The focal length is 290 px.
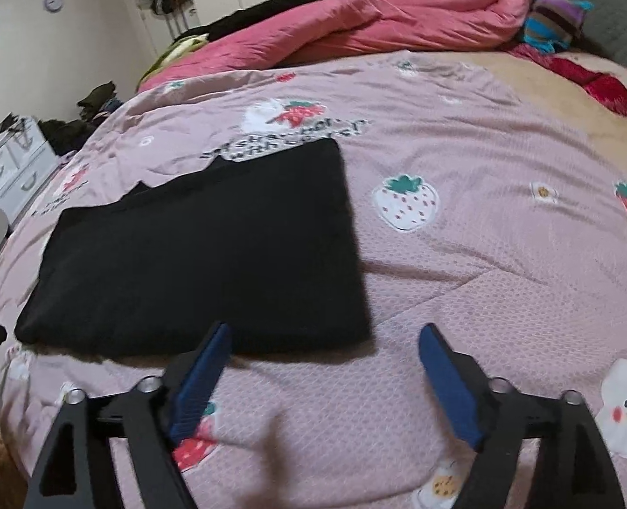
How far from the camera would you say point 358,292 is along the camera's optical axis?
0.181 m

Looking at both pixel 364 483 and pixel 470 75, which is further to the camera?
pixel 470 75

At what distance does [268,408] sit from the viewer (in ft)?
0.478

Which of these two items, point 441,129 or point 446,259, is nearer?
point 446,259

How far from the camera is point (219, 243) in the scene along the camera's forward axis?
241mm

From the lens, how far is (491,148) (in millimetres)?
263

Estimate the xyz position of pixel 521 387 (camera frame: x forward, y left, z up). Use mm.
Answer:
(107, -106, -69)

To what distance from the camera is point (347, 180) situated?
27.8 cm

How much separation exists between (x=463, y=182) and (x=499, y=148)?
0.085 meters

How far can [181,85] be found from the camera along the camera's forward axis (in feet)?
1.919

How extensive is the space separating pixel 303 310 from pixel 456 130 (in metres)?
0.281

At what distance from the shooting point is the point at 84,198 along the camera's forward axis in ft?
1.348

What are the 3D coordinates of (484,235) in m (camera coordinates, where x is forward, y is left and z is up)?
(0.200, -0.136, 0.015)

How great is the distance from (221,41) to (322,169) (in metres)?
0.808

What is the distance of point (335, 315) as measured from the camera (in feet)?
0.571

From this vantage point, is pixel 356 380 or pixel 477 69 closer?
pixel 356 380

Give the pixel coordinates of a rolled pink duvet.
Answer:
(374,25)

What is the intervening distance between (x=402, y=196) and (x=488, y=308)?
0.131m
